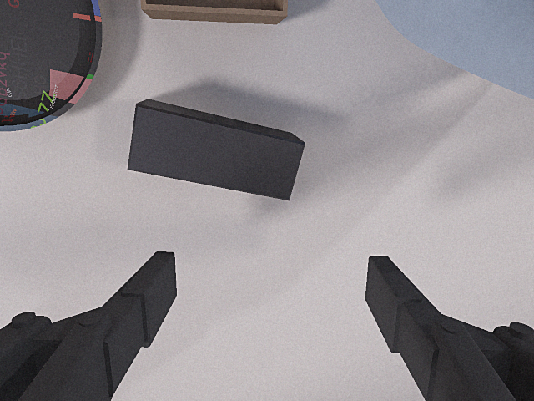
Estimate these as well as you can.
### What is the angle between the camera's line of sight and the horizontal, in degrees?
About 69°

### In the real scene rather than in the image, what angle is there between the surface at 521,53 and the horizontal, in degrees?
About 80°

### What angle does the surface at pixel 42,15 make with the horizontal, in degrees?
About 0°

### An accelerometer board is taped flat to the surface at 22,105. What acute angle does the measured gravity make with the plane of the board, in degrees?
About 53°

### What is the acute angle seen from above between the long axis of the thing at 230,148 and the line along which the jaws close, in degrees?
About 13°

